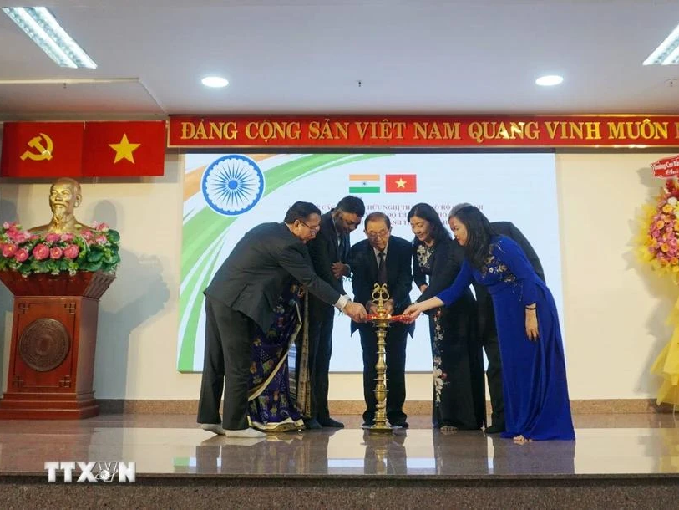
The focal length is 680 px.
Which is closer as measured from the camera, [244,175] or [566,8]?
[566,8]

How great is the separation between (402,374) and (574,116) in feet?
10.2

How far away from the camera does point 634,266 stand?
5915mm

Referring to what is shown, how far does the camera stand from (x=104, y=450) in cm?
293

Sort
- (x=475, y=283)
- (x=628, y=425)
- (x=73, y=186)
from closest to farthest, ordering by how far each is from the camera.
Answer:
1. (x=475, y=283)
2. (x=628, y=425)
3. (x=73, y=186)

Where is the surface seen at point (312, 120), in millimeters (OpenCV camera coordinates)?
(-233, -1167, 5961)

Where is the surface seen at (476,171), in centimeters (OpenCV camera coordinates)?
(119, -72, 594)

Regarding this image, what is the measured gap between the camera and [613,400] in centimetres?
575

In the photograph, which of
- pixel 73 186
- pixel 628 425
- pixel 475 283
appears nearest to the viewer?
pixel 475 283

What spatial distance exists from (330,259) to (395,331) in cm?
59

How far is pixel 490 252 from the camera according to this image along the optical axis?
133 inches

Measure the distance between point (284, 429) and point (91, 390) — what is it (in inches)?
95.5

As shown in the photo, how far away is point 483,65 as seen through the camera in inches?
197

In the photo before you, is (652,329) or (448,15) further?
(652,329)

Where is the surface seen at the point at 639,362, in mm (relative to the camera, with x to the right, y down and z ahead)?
(2544, 910, 5813)

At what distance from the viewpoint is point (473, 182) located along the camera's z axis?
5.92 m

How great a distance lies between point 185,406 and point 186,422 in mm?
1003

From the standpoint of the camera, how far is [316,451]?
2.91 m

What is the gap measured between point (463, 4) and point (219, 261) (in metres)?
2.95

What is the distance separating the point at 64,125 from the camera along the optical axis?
5.87 m

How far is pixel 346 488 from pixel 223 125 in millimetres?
4308

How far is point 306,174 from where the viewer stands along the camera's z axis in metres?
5.95

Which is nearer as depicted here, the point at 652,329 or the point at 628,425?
the point at 628,425
